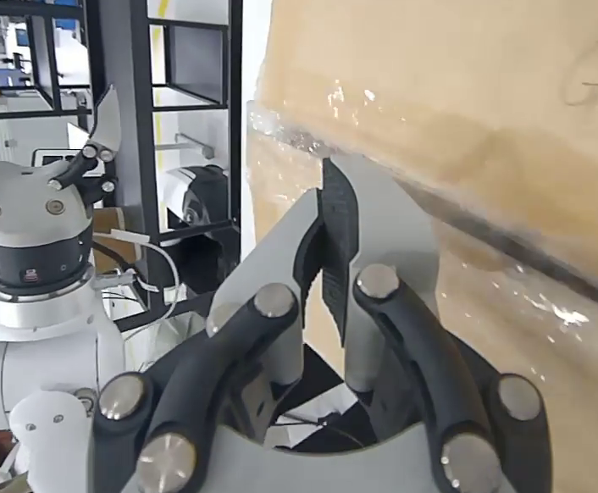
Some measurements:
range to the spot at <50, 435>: 34.1 cm.
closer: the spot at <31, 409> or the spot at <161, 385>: The spot at <161, 385>.
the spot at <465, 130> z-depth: 12.7 cm.
